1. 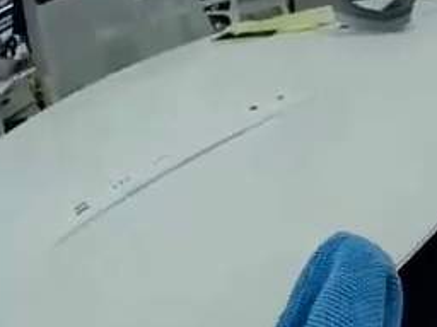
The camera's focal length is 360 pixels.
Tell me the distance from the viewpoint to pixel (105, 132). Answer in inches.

~18.4 inches

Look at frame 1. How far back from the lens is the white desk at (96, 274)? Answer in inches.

~8.8 inches

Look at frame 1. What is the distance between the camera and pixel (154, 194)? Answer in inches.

~11.3 inches

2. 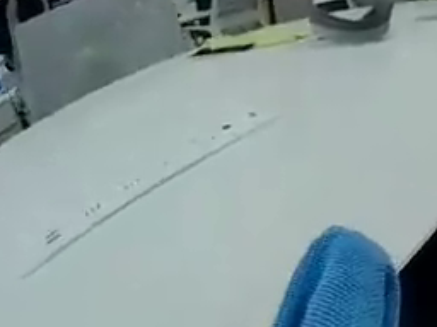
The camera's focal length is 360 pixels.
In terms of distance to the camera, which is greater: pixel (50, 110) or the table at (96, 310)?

pixel (50, 110)

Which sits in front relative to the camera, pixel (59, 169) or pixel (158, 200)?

pixel (158, 200)

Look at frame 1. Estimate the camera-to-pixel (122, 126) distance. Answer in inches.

~18.1 inches

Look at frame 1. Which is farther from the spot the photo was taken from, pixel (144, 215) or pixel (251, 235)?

pixel (144, 215)

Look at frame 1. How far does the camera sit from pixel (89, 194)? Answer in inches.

~12.8 inches

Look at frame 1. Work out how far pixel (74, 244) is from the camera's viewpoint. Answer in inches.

~10.4 inches

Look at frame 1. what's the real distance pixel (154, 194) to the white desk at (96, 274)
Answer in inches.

~3.3 inches

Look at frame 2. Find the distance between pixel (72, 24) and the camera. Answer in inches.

~35.0 inches

